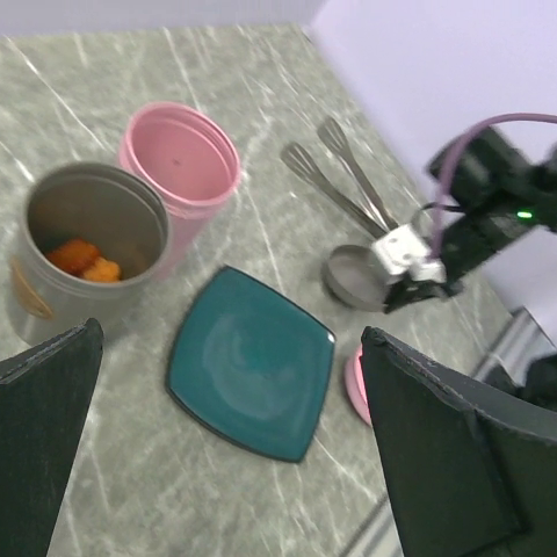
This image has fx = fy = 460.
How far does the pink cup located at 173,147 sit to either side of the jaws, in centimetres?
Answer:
left: 7.3
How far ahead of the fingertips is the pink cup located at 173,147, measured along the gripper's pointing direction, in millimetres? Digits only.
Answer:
310
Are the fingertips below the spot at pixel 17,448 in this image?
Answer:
no
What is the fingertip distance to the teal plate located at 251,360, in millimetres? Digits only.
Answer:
356
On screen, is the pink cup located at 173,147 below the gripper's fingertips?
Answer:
no
